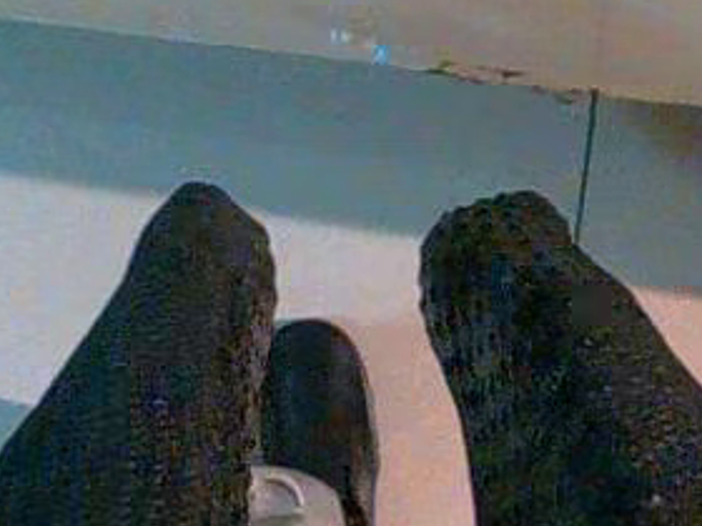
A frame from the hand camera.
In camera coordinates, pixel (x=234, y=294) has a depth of 3.3 in.
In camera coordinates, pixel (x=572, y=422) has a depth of 2.8 in.
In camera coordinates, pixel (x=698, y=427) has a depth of 2.7 in.
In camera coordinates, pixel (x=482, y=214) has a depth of 3.9 in.
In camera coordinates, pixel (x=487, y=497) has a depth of 3.5 in.
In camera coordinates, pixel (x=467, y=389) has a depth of 3.8 in.
